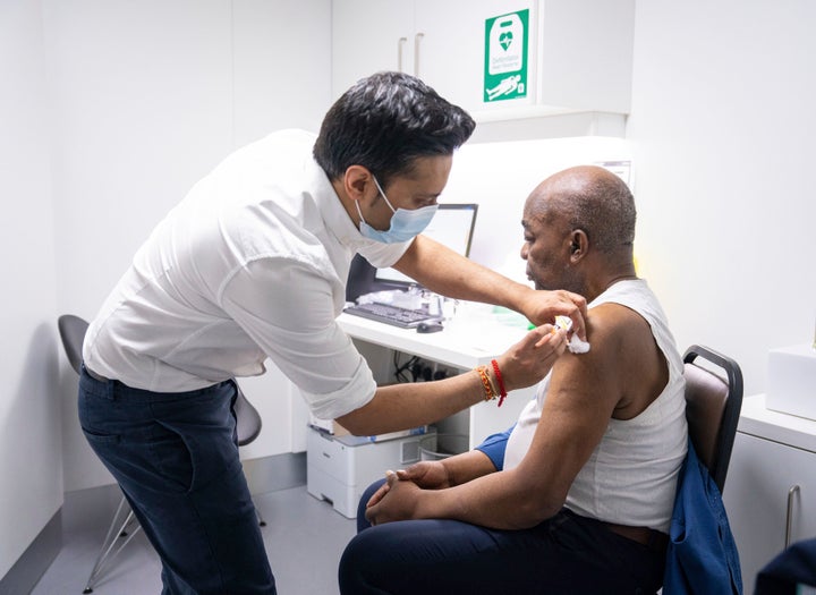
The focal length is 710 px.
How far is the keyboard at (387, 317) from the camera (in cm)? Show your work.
Edge pixels: (348, 306), (439, 321)
Real size: about 34.9 cm
Apparent size = sqrt((439 - 348)^2 + (321 - 306)^2) = 92 px
Depth = focal length * real size / apparent size = 710 * 34.9 / 92 = 269.3 cm
